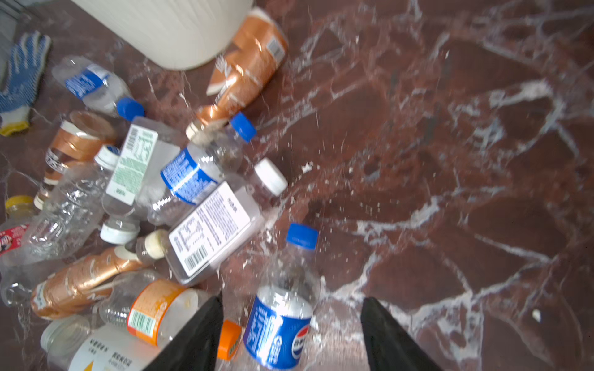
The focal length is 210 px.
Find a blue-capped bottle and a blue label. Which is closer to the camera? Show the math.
Blue-capped bottle: at (96, 85), depth: about 32.5 cm
Blue label: at (275, 334), depth: about 18.0 cm
Comparison: 18.0 < 32.5
Closer: blue label
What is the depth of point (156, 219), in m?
0.243
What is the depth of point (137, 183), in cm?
26.8
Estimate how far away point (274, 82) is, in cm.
28.5
